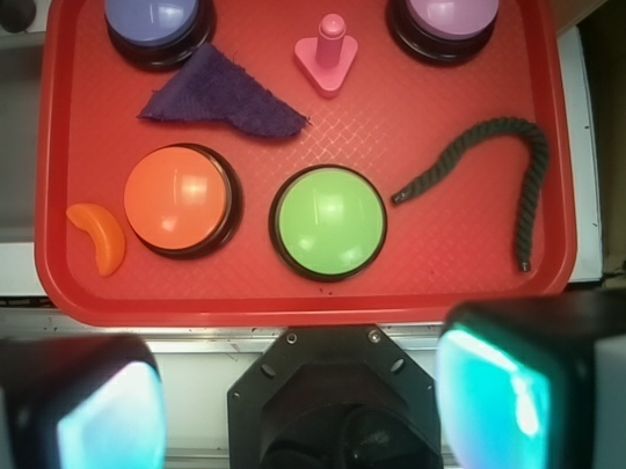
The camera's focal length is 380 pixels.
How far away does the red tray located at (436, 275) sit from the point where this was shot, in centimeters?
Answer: 30.6 cm.
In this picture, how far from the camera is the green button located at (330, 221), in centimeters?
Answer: Estimated at 27.1 cm.
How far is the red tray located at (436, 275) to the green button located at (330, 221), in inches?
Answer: Estimated: 4.0 in.
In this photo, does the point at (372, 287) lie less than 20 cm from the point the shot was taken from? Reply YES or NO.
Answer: NO
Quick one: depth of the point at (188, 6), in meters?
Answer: Looks like 0.276 m.
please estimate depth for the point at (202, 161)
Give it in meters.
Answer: It's 0.273 m away.
